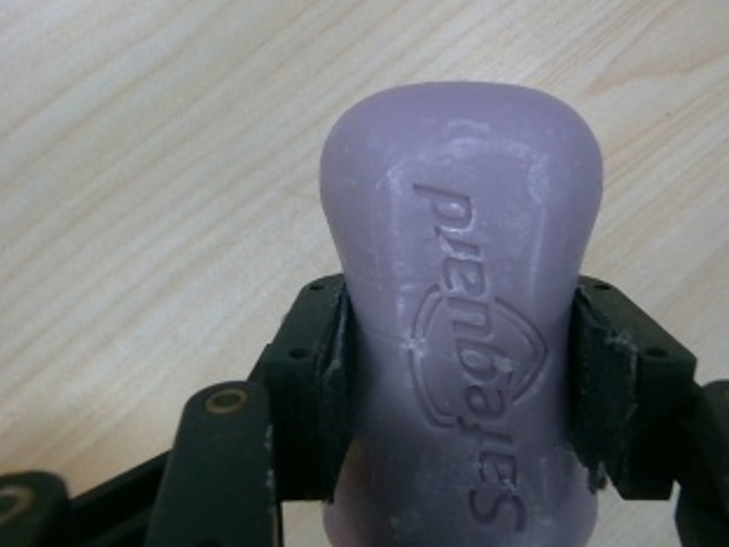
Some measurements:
When the spot at [384, 29] and the spot at [410, 155] are compared by camera distance, the farther is the spot at [384, 29].
With the spot at [309, 298] set to zero depth, the spot at [29, 379] sits at 7.3 centimetres.
Between the purple soap bar located at [461, 288] and the spot at [148, 52], the one that comes first in depth is the purple soap bar located at [461, 288].
distance from the purple soap bar located at [461, 288] to the spot at [566, 153] is roughly 2.7 centimetres
The range from the camera to the spot at [566, 153] is 7.7 centimetres.
Relative to the camera, the spot at [622, 386] sits at a depth of 6.9 centimetres.
A string stretched from the spot at [622, 386] to the spot at [309, 298] would measure 5.3 centimetres.
